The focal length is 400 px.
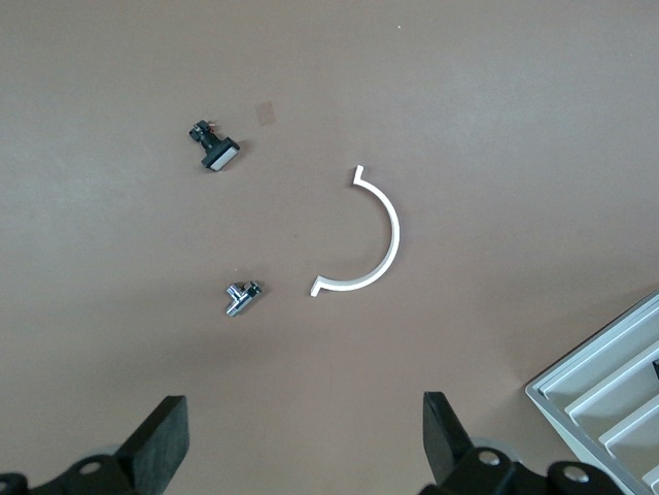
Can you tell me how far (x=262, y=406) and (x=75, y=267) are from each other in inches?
13.58

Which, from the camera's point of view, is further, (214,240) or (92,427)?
(92,427)

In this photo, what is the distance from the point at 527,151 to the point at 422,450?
1.579 feet

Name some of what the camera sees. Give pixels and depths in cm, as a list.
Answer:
- white curved strip (395, 236): 56.5 cm

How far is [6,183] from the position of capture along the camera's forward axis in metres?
0.558

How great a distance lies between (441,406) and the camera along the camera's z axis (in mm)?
134

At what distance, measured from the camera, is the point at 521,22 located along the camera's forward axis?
21.22 inches

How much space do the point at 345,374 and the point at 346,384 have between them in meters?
0.015

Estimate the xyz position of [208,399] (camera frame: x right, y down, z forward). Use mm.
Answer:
(-191, 227, 611)

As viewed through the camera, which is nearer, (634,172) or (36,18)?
(36,18)

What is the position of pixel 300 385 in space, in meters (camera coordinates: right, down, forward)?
(-0.050, 0.204, 0.610)

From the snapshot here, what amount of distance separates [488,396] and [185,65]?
0.656 metres

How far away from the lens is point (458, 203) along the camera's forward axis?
57.3 cm

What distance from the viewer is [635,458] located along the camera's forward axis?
43.6 centimetres

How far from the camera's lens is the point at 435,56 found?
54.3 cm

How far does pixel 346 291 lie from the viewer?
1.934 feet

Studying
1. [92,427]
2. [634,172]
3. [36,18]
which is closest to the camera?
[36,18]

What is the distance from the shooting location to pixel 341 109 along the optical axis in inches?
21.72
